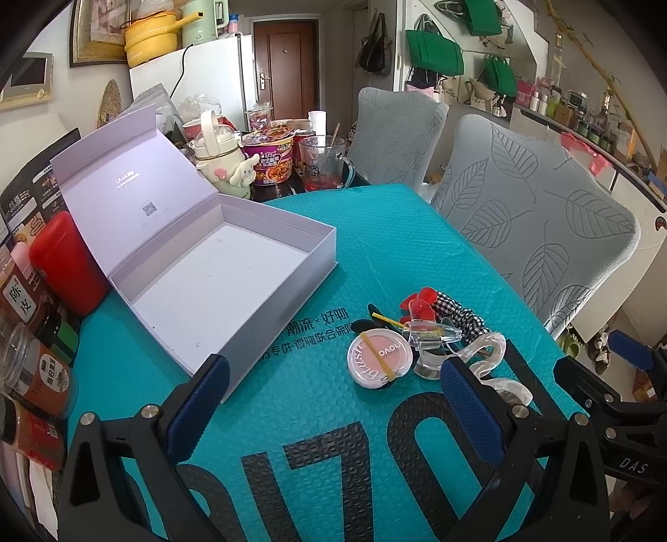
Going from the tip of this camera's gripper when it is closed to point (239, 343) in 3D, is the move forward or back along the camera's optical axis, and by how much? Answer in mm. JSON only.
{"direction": "forward", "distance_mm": 73}

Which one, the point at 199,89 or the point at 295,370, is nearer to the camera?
the point at 295,370

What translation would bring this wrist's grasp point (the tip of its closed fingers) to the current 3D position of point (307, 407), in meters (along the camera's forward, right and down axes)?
(0.077, -0.022, 0.076)

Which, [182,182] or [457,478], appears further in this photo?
[182,182]

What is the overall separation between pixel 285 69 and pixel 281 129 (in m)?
3.438

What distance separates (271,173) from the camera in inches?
19.74

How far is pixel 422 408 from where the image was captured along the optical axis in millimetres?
204

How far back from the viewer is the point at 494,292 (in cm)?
29.0

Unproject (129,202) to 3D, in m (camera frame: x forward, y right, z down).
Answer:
(0.278, -0.302, -0.119)

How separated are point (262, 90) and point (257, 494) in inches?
157.76

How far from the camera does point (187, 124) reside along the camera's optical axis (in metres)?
0.378

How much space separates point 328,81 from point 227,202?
11.399ft

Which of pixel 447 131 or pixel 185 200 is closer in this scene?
pixel 185 200

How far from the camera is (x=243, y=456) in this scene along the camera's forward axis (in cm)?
17.2

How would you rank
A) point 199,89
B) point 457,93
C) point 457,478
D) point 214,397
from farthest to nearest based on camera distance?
1. point 457,93
2. point 199,89
3. point 457,478
4. point 214,397

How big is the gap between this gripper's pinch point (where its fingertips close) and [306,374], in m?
0.115

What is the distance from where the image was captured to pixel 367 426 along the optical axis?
0.195 m

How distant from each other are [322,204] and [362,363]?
0.978 feet

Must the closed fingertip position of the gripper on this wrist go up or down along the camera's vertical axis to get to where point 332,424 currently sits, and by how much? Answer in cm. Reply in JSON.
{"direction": "down", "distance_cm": 8.7}

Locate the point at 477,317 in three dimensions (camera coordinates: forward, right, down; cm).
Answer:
(23.3, 15.0, 3.6)

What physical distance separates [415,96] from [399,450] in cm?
91.9

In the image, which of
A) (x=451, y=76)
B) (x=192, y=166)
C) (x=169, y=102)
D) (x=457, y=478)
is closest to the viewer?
(x=457, y=478)

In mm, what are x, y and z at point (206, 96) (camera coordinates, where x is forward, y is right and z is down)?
(536, -367, -543)

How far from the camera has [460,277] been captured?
311 mm

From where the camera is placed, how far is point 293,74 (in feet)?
8.942

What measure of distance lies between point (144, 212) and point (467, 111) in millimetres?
2378

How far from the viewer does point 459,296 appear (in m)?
0.292
